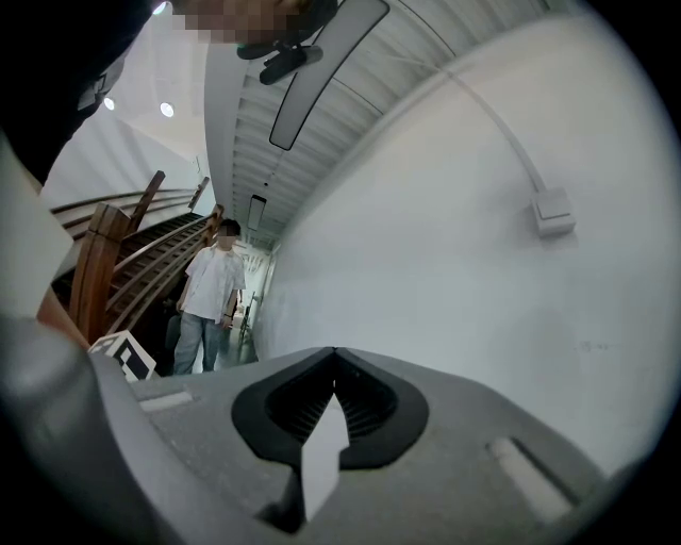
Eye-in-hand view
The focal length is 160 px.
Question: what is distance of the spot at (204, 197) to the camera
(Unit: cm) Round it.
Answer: 356 cm.

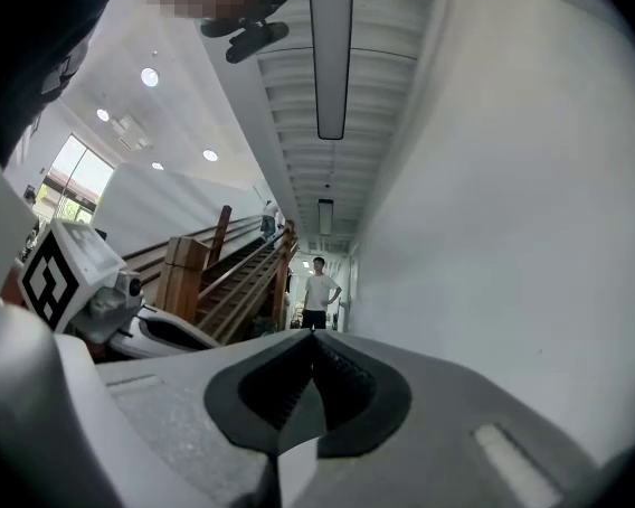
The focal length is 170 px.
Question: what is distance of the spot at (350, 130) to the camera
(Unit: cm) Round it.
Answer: 137 cm.

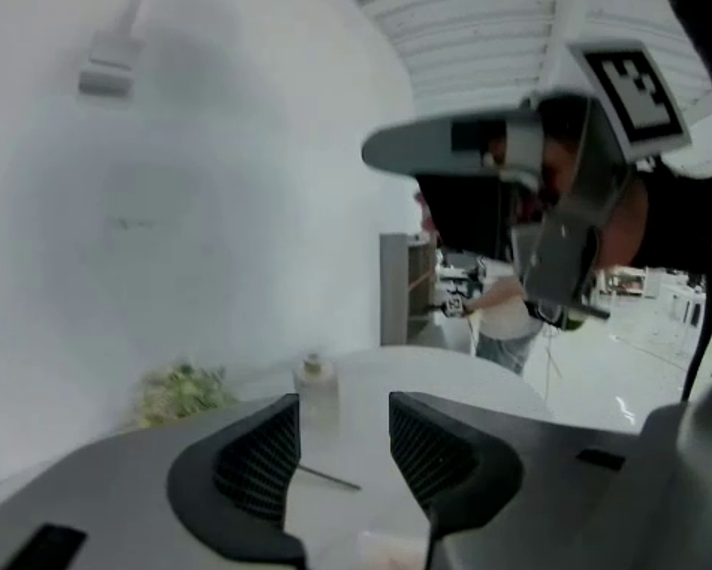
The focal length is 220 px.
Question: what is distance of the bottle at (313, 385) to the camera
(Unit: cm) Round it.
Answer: 29 cm.

